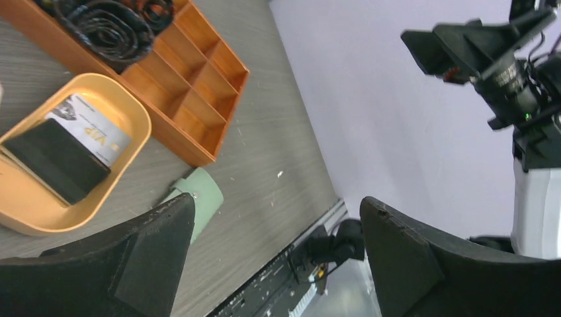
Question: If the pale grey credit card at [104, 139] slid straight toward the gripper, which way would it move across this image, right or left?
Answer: Right.

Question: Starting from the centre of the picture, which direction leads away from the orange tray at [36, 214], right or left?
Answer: Right.

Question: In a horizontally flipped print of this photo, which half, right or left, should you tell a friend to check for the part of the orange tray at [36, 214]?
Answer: Right.

